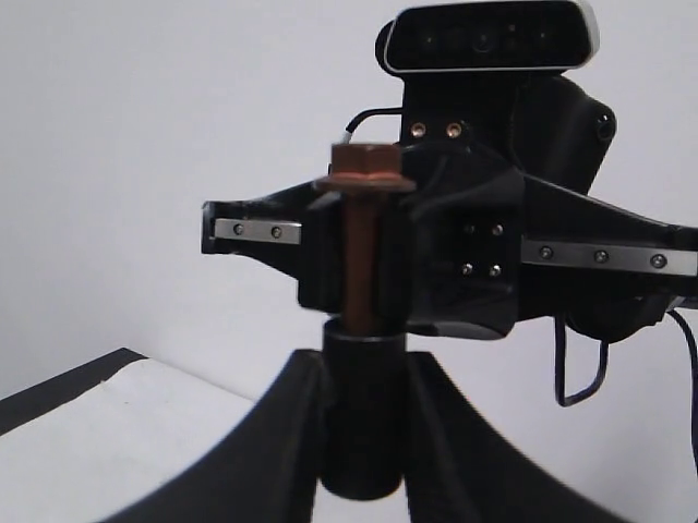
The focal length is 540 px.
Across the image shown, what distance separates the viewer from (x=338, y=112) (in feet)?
2.184

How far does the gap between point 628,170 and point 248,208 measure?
1.653 ft

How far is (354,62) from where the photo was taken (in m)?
0.647

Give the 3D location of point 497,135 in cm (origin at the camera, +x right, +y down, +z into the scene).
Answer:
(4.8, -3.4, 17.7)

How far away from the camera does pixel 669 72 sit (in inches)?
21.14

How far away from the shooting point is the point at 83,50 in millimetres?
759

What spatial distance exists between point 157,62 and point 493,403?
63.6 cm

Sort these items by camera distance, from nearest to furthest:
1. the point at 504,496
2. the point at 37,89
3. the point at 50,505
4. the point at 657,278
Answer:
the point at 504,496 < the point at 657,278 < the point at 50,505 < the point at 37,89

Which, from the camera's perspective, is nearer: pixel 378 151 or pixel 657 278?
pixel 378 151

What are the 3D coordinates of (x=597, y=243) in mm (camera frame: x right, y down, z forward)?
(74, 2, 163)

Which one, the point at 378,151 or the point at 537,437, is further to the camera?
the point at 537,437

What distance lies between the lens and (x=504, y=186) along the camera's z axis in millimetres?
148

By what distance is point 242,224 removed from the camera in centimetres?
19.6

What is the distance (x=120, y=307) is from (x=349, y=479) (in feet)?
2.694

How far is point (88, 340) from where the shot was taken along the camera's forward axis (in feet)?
2.863

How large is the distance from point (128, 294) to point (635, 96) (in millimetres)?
727

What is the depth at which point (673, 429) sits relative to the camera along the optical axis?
2.138 ft

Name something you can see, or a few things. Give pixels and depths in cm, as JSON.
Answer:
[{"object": "black sleeve", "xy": [360, 447], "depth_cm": 10.3}]
